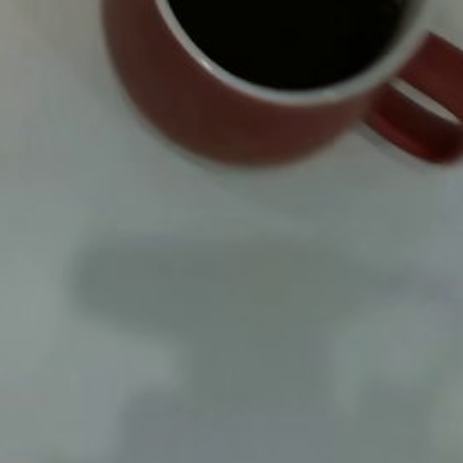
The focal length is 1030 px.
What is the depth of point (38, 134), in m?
0.345
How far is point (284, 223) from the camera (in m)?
0.361
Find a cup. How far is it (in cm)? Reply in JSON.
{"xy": [194, 107], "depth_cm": 30.6}
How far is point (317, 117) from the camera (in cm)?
29.4
